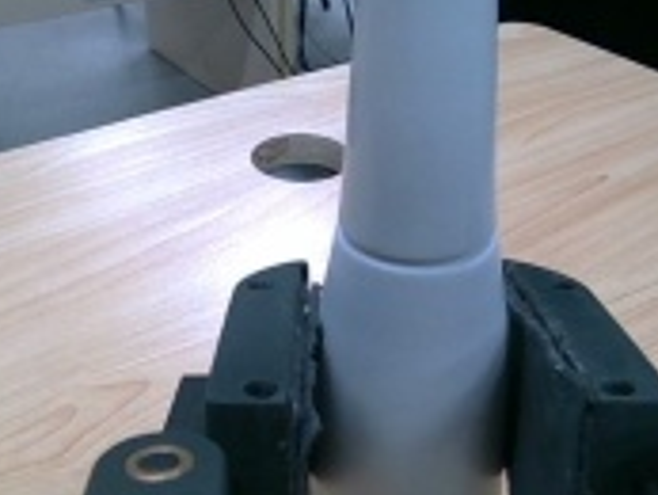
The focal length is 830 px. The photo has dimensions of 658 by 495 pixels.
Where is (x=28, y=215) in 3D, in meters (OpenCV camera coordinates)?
(-0.131, -0.014, 0.359)

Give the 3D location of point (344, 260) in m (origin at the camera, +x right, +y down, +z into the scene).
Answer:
(0.002, 0.002, 0.091)

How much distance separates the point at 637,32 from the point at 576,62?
71.5cm

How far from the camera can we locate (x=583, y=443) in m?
0.076

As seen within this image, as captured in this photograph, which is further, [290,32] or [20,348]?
[290,32]

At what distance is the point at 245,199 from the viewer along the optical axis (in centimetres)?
37.6

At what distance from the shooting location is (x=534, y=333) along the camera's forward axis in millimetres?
90

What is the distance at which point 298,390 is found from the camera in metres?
0.081

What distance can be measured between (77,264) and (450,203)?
27.1 cm

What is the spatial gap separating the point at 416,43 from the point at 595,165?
0.355 m

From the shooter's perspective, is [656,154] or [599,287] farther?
[656,154]

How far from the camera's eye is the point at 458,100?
0.083 metres

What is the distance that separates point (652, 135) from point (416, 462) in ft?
1.303

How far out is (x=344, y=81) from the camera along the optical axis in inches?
19.27

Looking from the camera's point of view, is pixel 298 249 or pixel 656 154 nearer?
pixel 298 249

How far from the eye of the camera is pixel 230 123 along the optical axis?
44.0 cm

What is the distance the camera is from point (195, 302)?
1.029 ft

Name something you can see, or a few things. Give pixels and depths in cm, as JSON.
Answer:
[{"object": "toothbrush", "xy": [408, 401], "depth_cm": 9.0}, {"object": "white tapered plastic handle", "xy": [424, 211], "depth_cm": 8.5}]
